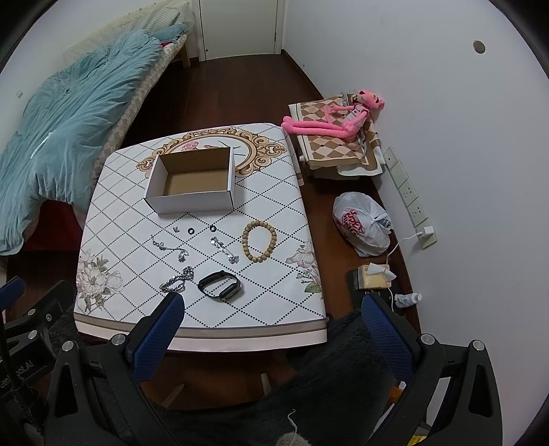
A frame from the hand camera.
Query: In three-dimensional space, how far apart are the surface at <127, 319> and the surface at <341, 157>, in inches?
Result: Best guess: 35.4 in.
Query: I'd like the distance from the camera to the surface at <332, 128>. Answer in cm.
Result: It's 86.8 cm away.
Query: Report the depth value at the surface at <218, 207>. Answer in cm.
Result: Roughly 41.9 cm from the viewpoint.
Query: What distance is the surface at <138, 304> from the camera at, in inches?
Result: About 13.5 in.
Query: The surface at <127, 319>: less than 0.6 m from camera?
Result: yep
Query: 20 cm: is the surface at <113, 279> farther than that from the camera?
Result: yep
